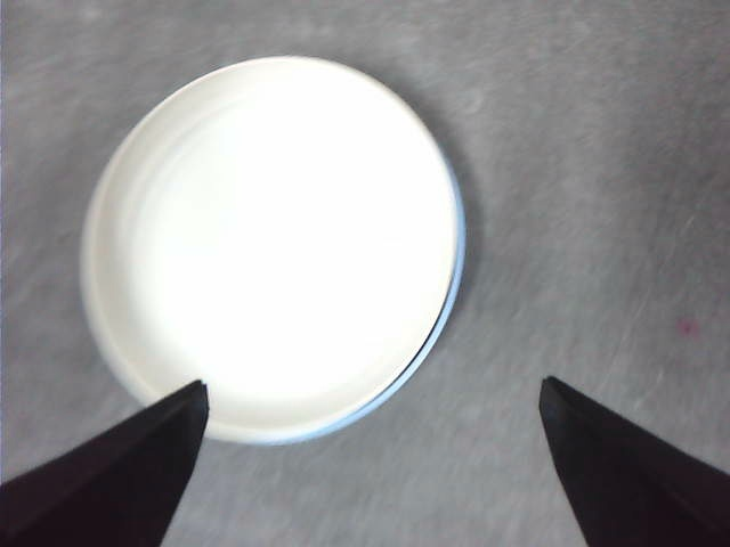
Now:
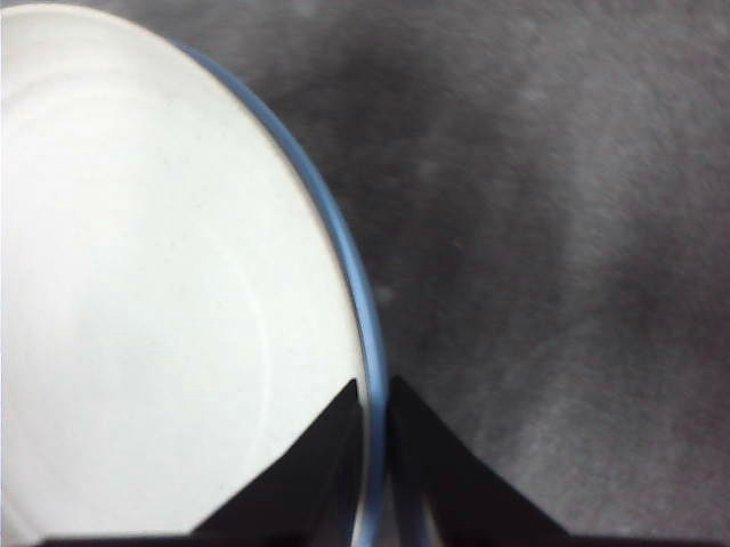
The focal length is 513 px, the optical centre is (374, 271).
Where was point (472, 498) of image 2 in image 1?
on the gripper
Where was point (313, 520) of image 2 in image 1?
on the gripper
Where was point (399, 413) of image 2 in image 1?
on the gripper
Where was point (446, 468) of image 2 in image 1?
on the gripper
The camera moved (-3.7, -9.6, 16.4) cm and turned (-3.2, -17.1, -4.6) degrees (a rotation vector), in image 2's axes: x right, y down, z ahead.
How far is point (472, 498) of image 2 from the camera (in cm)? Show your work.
Match in image 1: it moves with the camera, so can't triangulate
Depth by eye ≈ 7.3 cm
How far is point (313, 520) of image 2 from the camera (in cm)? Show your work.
Match in image 1: it moves with the camera, so can't triangulate
Depth by eye ≈ 6.9 cm
